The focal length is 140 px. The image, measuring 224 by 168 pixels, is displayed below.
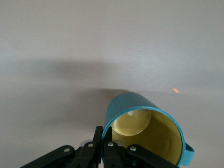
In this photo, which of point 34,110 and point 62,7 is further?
point 34,110

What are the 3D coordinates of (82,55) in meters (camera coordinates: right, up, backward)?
(-0.053, 0.050, -0.234)

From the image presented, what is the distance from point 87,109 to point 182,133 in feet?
0.525

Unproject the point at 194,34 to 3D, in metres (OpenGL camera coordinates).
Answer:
(0.142, 0.086, -0.231)

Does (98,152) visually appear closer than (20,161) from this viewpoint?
Yes

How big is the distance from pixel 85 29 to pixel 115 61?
0.074 meters

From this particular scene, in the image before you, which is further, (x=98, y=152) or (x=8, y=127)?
(x=8, y=127)

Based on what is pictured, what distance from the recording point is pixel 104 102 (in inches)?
9.62

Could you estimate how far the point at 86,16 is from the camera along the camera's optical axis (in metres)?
0.226

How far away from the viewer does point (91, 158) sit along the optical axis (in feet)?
0.309

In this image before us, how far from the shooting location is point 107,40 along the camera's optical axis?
231 millimetres

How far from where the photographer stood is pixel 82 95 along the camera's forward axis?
0.242 meters

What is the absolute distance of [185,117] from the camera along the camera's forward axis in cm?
24.8

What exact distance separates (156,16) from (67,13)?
0.151m

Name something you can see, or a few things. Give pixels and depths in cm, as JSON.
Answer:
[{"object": "teal cup", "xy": [140, 105], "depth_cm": 13.8}]

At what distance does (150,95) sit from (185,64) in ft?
0.273

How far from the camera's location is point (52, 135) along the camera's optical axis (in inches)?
9.87

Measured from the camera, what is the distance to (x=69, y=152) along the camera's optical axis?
0.105 meters
